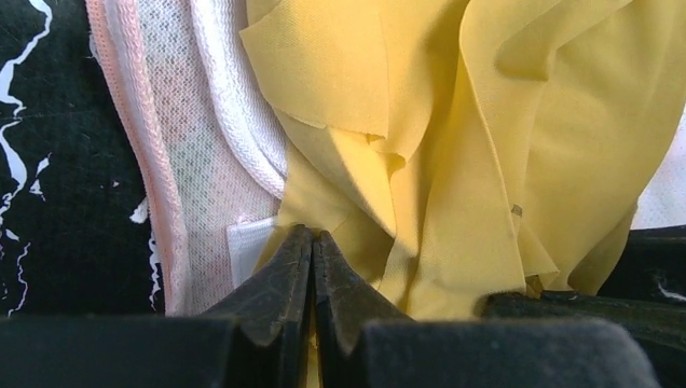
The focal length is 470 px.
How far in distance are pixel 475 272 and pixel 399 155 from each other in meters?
0.040

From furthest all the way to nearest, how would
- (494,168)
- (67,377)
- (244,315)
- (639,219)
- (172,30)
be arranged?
(639,219) > (494,168) > (172,30) > (244,315) > (67,377)

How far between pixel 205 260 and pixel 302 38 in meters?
0.068

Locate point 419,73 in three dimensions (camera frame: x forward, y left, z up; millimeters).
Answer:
(129, -21, 33)

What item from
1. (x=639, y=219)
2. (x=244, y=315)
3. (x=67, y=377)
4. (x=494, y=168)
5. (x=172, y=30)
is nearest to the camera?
(x=67, y=377)

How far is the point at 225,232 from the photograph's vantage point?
0.133 meters

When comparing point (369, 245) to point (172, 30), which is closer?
point (172, 30)

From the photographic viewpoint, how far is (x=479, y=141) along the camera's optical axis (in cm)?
12.9

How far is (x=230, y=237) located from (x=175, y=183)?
0.079ft

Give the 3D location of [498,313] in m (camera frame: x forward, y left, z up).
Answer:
(0.138, -0.045, -0.035)

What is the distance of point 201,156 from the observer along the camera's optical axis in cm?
12.3

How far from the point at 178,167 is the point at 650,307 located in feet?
0.410

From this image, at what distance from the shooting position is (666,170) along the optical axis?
8.99 inches

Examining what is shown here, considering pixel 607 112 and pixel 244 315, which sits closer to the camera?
pixel 244 315

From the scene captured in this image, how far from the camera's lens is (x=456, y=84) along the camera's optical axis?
0.430 ft

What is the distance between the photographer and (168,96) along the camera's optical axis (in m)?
0.113

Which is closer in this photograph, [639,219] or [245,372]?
[245,372]

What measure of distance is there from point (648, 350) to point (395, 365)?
108mm

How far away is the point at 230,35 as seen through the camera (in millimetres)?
112

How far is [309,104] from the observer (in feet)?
0.372

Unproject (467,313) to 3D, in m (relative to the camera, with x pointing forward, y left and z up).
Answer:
(0.142, -0.037, -0.036)

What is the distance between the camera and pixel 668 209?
0.238 metres

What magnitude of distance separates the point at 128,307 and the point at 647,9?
170mm
